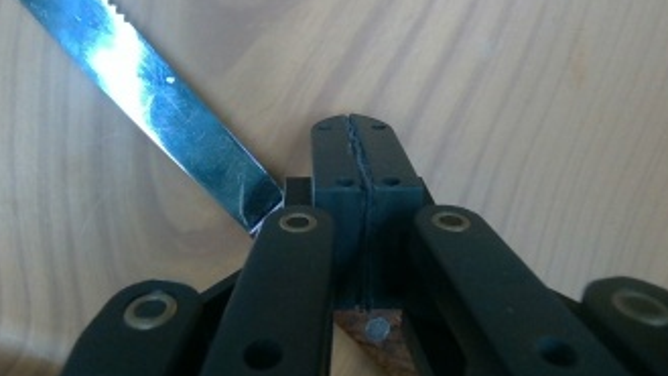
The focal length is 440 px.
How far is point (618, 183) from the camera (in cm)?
11.4
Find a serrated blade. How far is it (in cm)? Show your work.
Location: (128, 80)
Edge pixels: (97, 85), (145, 41)
Size in pixels = sqrt((145 - 97)**2 + (85 - 41)**2) = 65 px
Real size ~ 1.5 cm
Distance from the camera = focal length * real size / size in pixels = 440 * 1.5 / 65 = 10.2 cm
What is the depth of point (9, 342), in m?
0.11
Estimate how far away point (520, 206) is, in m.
0.11
